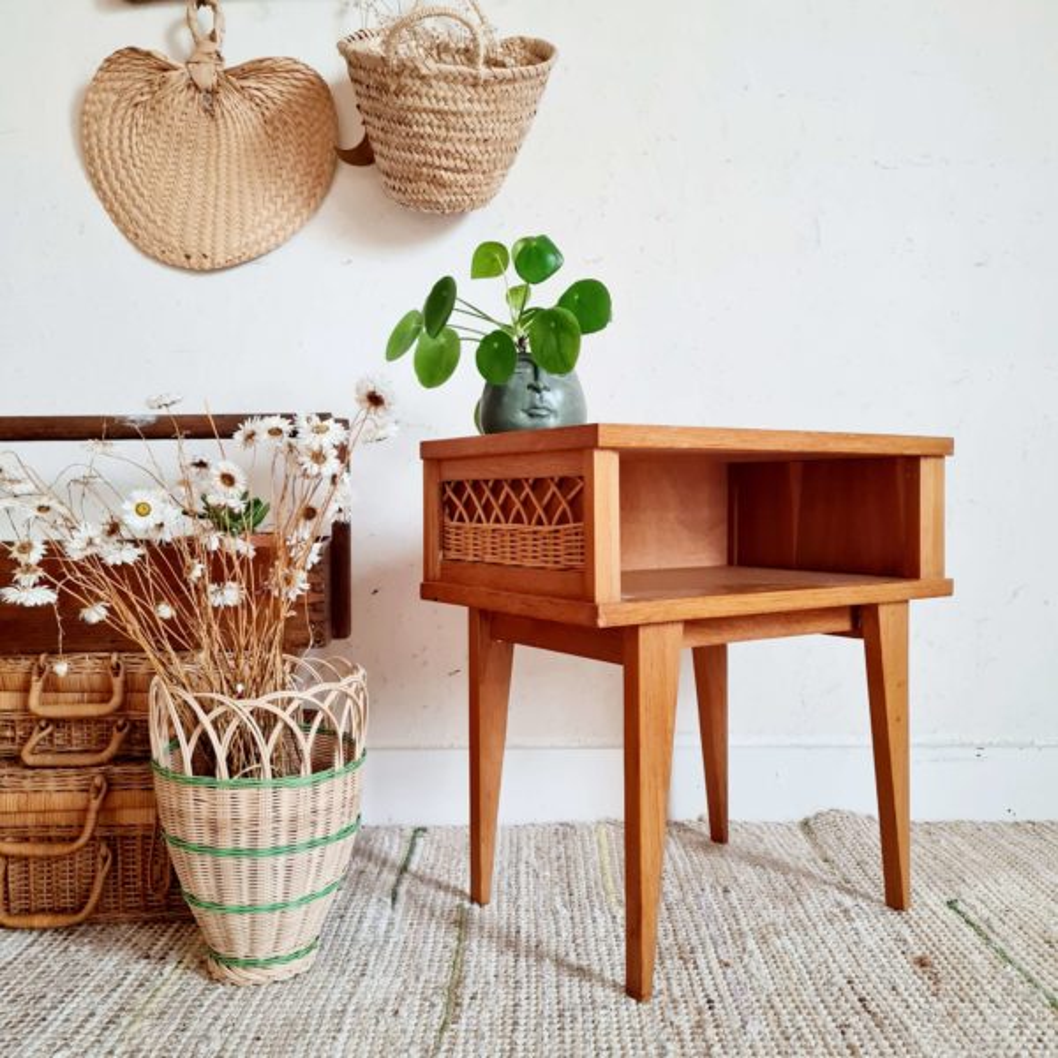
Q1. Depth to the surface at (991, 247), please. Measure in meters.
A1. ~1.87 metres

Q2. I wonder if the surface at (90, 83) is further away from the camera than the natural straw basket at (263, 812). Yes or no?
A2. yes

Q3. Give me the range from the camera to the pilea peperomioides plant. Measure in meters.
A3. ~1.44 metres

Q4. At what distance from the camera does the ceramic planter with face appear? Measure in meters.
A4. ~1.48 metres

Q5. camera to the wooden side table distance pls
Measure in meters.
A5. ~1.44 metres

Q6. What's the distance to the tapered wooden leg at (646, 785) from the camera position? Measure in meters.
A6. ~1.34 metres

Q7. How far away does the surface at (1004, 143) sit from the point where this was shot? Measure in meters.
A7. ~1.87 metres

